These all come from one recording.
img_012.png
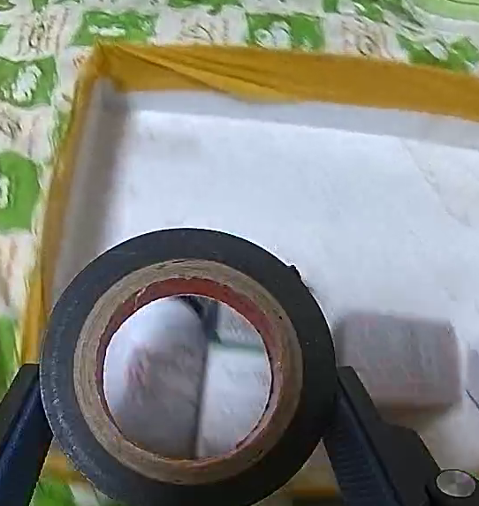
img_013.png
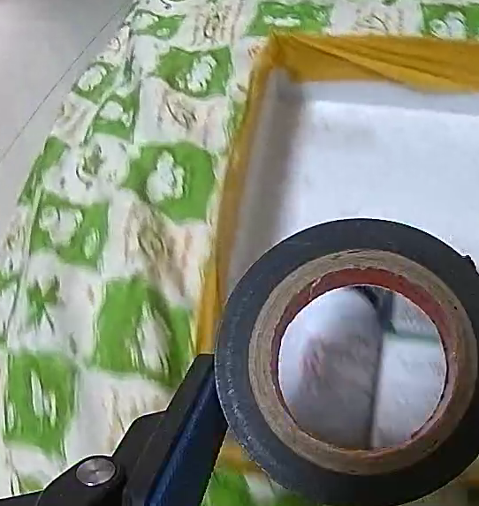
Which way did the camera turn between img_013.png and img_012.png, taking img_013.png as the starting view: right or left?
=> Right.
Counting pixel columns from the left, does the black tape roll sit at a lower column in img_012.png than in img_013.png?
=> Yes.
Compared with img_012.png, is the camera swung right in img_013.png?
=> No.
